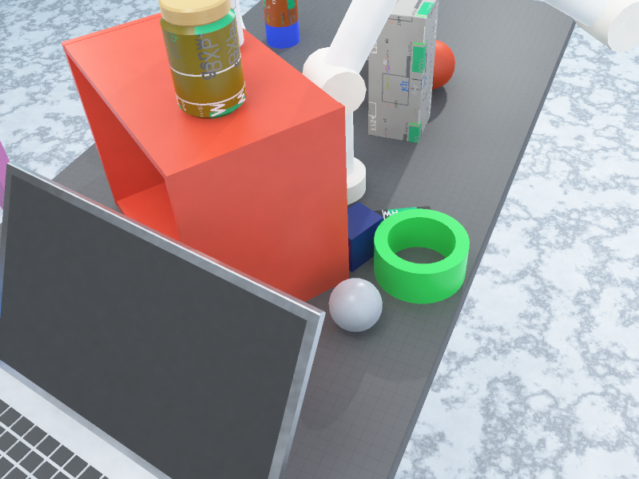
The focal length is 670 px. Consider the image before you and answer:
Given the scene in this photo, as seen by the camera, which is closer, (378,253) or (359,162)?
(378,253)

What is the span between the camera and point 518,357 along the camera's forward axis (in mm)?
1693

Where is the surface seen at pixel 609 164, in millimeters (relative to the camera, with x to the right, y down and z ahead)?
(967, -249, 2237)

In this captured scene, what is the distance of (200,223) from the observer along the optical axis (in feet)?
1.982

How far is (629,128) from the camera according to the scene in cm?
237.9

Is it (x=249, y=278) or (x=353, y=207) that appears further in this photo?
(x=353, y=207)

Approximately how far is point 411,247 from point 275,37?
55.1cm

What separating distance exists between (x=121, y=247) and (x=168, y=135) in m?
0.110

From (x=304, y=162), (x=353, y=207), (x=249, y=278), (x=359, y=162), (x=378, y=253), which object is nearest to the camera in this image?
(x=249, y=278)

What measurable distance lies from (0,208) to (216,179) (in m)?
1.902

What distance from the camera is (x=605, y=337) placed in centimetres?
172.5

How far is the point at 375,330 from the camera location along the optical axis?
72.2cm

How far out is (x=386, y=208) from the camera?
865 millimetres

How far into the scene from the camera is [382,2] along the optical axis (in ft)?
2.348

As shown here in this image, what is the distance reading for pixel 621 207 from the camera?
2079 millimetres

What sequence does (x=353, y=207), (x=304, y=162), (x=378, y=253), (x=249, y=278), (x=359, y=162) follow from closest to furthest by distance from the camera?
(x=249, y=278) < (x=304, y=162) < (x=378, y=253) < (x=353, y=207) < (x=359, y=162)

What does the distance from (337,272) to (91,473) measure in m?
0.324

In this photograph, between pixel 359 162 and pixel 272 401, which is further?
pixel 359 162

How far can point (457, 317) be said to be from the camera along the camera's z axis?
0.755 metres

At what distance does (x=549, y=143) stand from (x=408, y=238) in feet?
5.649

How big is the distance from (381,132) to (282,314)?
53.8cm

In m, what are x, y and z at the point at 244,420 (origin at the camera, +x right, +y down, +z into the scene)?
(-0.059, 0.143, 0.531)

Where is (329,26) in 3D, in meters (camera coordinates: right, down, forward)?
(0.019, -0.395, 1.245)
